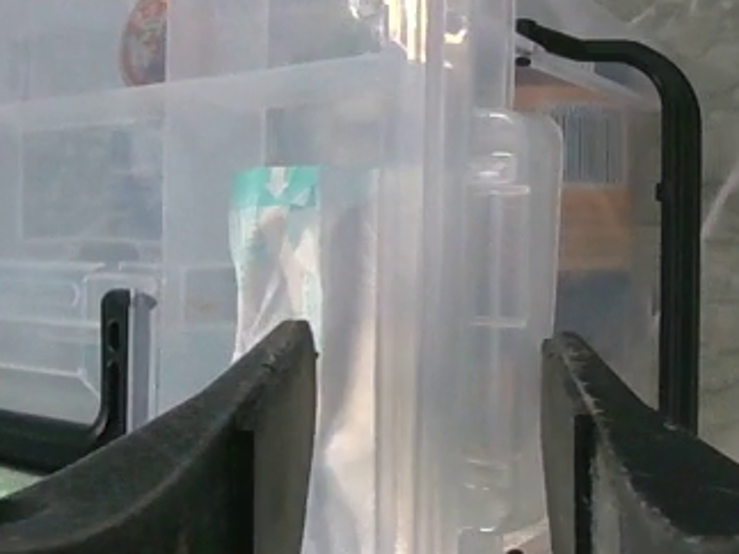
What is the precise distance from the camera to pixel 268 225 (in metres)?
0.16

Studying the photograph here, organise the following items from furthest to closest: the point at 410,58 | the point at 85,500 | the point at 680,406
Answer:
1. the point at 680,406
2. the point at 410,58
3. the point at 85,500

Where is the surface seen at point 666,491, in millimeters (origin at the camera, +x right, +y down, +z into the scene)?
(27, 19, 79)

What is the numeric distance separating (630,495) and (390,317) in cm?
7.0

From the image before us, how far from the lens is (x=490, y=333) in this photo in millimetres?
149

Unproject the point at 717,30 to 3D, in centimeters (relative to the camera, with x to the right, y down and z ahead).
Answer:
(9.7, -6.9, 24.0)

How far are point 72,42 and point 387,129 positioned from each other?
0.284 feet

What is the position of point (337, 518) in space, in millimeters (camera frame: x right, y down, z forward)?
(-5, 40, 154)

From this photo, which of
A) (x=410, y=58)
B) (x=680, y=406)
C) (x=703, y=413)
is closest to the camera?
(x=410, y=58)

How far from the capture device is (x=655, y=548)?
0.07 m

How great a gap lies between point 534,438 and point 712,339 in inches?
4.36

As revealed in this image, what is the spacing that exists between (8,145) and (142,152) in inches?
1.75

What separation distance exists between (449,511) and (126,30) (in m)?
0.11

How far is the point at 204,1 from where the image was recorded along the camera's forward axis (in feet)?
0.56

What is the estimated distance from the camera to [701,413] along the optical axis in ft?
0.80

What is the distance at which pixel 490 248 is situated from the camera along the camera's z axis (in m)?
0.15

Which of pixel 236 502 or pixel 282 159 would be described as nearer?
pixel 236 502

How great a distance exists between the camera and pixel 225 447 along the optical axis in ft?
0.32

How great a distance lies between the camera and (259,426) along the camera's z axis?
0.11 m

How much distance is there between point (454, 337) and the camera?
0.482 ft

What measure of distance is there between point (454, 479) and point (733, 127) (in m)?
0.14

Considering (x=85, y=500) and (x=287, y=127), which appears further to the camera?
(x=287, y=127)
